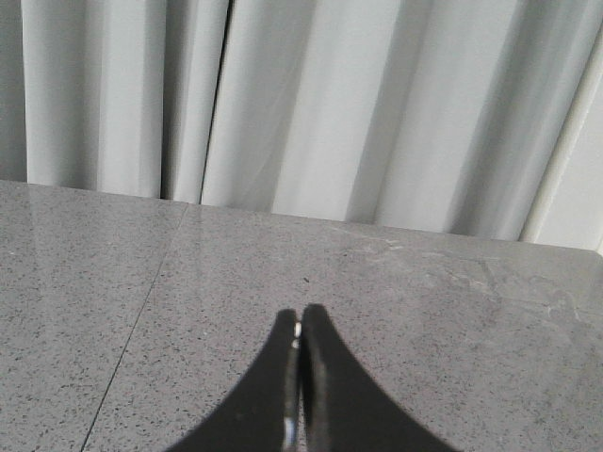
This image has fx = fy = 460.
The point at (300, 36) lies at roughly 66.7 centimetres from the camera.
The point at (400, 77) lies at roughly 68.3 centimetres from the camera.
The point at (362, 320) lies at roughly 49.2 centimetres from the camera.
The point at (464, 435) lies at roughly 37.0 centimetres from the camera.
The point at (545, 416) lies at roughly 40.5 centimetres from the camera.
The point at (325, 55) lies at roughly 67.3 centimetres from the camera.
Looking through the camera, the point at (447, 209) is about 74.3 centimetres away.
